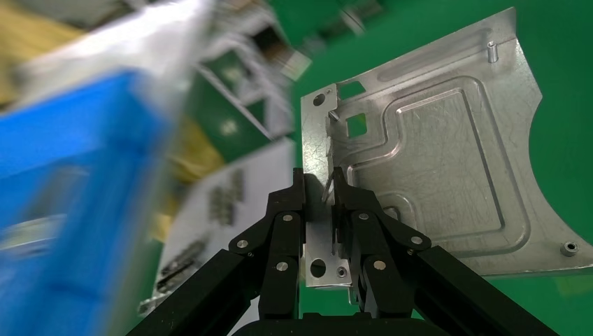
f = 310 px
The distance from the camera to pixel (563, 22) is 44.8cm.
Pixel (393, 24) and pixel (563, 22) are 28.3cm apart.
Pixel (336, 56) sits 66.7cm from the camera.
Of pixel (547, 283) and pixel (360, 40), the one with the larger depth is pixel (360, 40).
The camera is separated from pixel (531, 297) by 30.8cm.
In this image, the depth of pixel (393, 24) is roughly 63.6cm.
